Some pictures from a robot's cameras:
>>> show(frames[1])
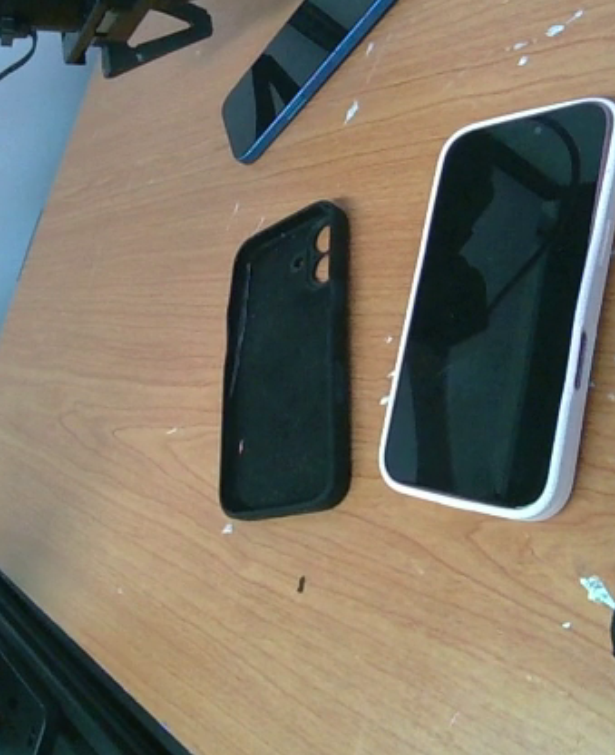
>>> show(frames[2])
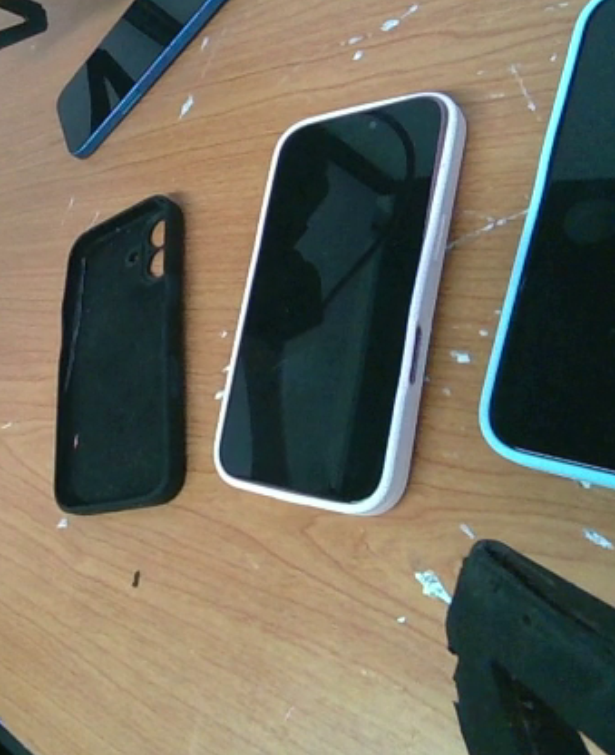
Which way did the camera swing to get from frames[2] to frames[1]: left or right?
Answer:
Left.
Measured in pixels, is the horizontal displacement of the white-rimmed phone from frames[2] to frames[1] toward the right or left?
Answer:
Right.
